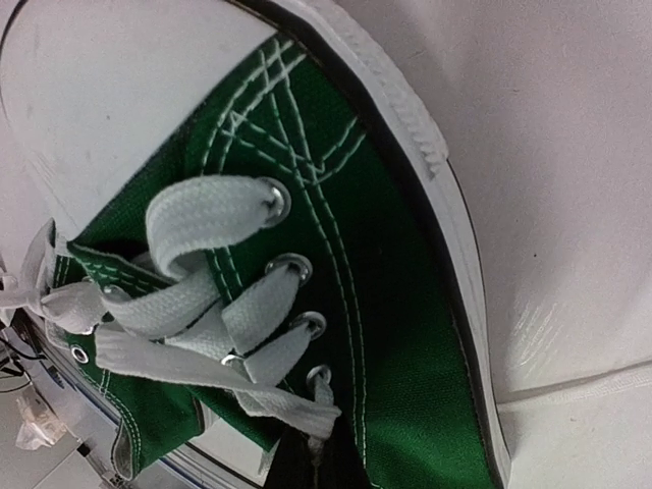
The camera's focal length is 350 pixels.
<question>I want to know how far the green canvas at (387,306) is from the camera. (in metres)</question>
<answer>Approximately 0.090 m.</answer>
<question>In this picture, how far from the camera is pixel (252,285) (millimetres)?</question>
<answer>Approximately 83 mm.</answer>
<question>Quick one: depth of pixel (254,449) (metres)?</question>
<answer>It's roughly 0.224 m from the lens.</answer>
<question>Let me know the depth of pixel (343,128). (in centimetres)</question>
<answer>Estimated at 7.4 cm.</answer>
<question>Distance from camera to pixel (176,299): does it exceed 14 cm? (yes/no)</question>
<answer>no</answer>
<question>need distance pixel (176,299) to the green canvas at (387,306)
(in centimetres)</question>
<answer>Estimated: 5.3 cm.</answer>
